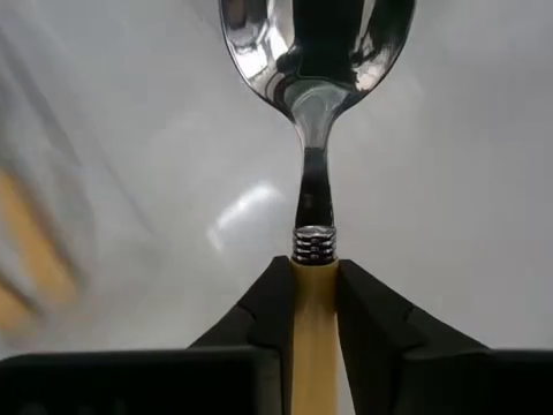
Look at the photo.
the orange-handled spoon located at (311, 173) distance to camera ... 0.103 m
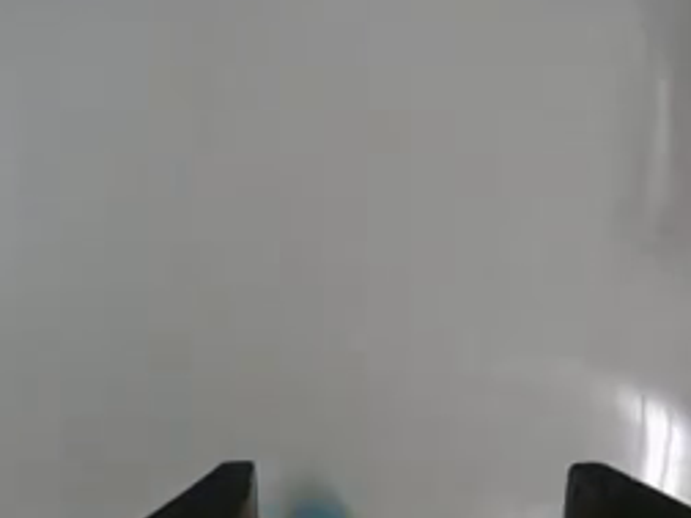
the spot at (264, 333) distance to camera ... 0.247 m
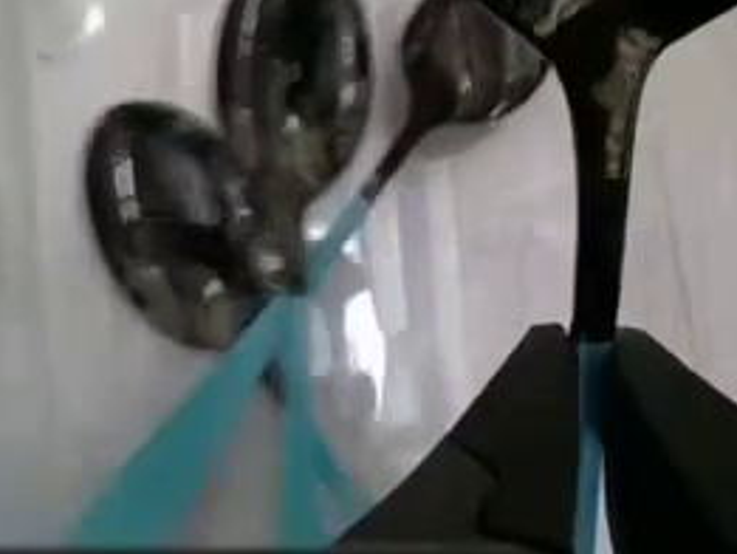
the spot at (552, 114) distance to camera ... 0.222 m
